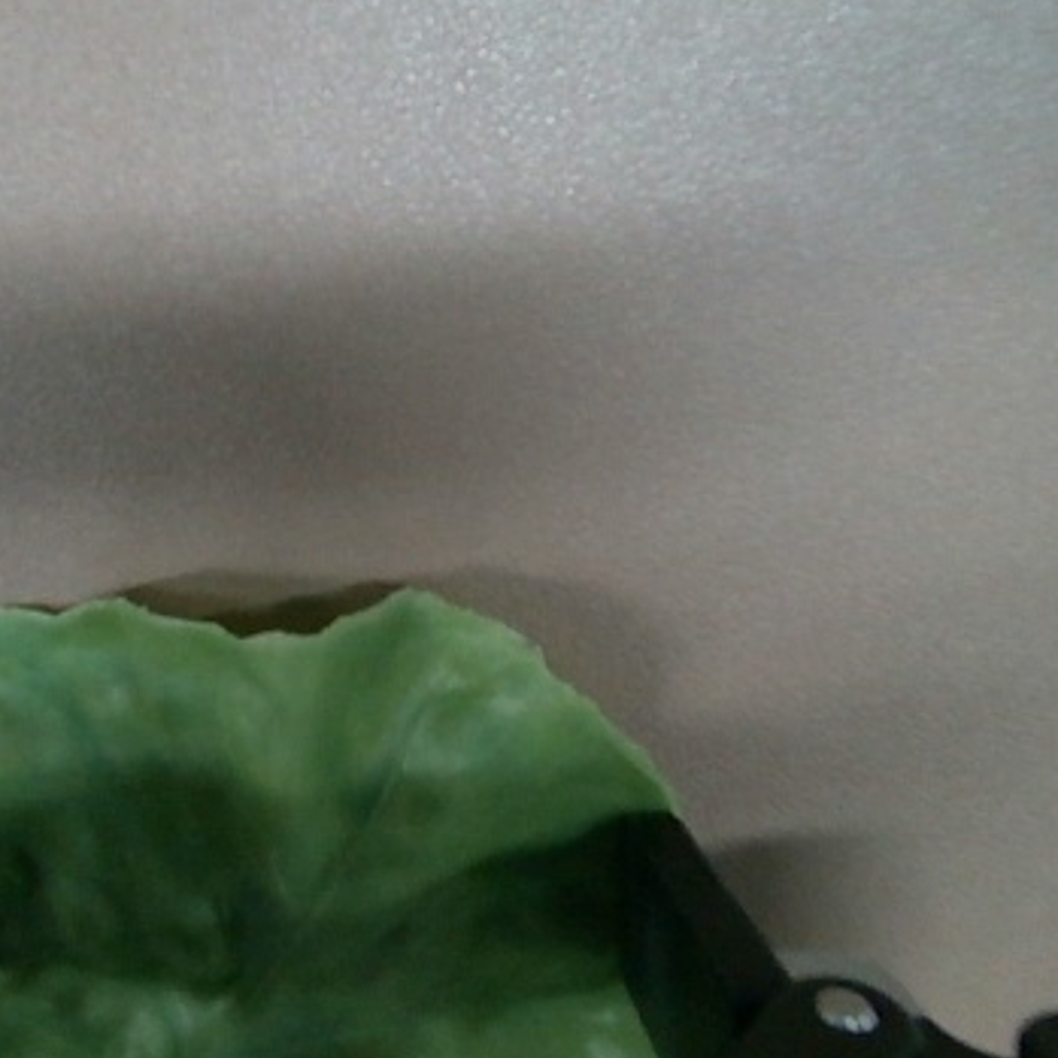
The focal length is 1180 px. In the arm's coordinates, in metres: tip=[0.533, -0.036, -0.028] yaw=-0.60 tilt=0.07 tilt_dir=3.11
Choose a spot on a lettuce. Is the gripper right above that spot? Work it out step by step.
Lettuce: at (250, 883)
Going straight down, the gripper lands at: (288, 828)
Gap right in the picture ~ -0.001 m
Gap up in the picture ~ 0.007 m, after correcting for the viewing angle (in raw pixels, the point is below the landing spot)
Picture right, in the arm's axes = (cos(yaw), sin(yaw)) = (cos(-0.60), sin(-0.60)) = (0.825, -0.565)
Picture up, in the arm's axes = (-sin(yaw), cos(yaw)) = (0.565, 0.825)
Move = gap right * picture right + gap up * picture up = -0.001 * (0.825, -0.565) + 0.007 * (0.565, 0.825) = (0.003, 0.006) m
Goal = tip + move = (0.533, -0.036) + (0.003, 0.006) = (0.536, -0.030) m
Length of the move = sqrt(0.003**2 + 0.006**2) = 0.007 m
Lined up (within 0.02 m)? 0.007 < 0.02, so yes
